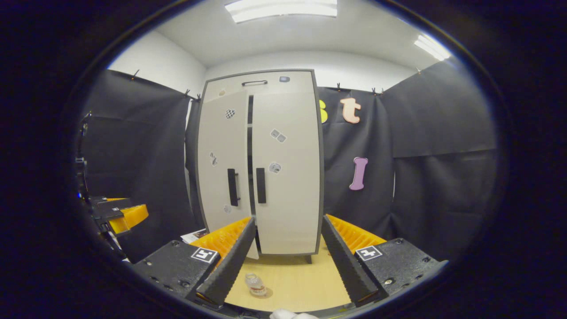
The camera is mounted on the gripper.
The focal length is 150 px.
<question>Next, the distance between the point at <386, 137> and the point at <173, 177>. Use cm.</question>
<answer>184.2</answer>
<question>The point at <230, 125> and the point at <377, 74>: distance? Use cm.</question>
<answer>179.0</answer>
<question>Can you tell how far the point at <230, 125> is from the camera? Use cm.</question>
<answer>42.4</answer>
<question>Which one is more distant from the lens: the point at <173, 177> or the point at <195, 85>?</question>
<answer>point at <195, 85></answer>
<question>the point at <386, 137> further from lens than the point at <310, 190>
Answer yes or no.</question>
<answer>Yes.</answer>
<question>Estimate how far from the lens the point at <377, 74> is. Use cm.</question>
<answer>107.8</answer>
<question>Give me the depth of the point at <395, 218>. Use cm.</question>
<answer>86.4</answer>
